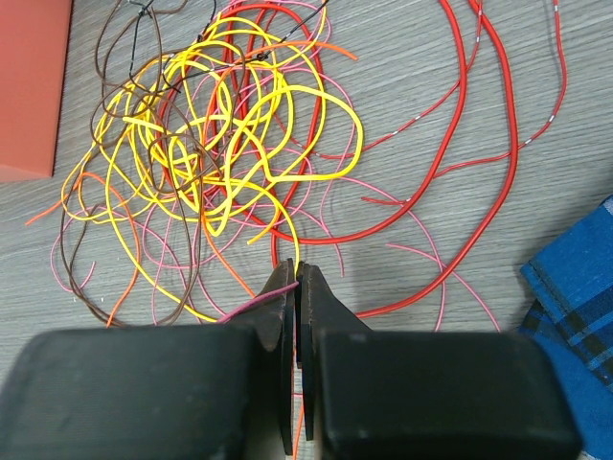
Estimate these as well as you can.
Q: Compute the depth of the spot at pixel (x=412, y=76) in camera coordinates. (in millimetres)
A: Around 216 millimetres.
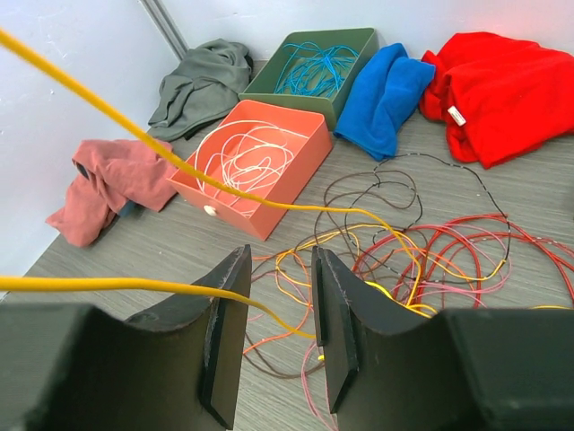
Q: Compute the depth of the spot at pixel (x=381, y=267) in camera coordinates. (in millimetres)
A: Around 412 millimetres.
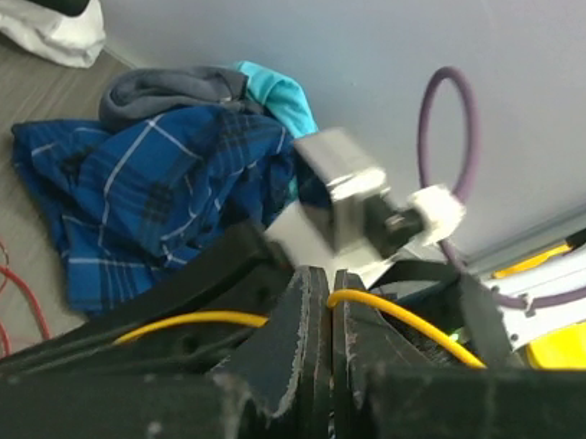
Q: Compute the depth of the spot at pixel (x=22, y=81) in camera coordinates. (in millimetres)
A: Around 602 millimetres.
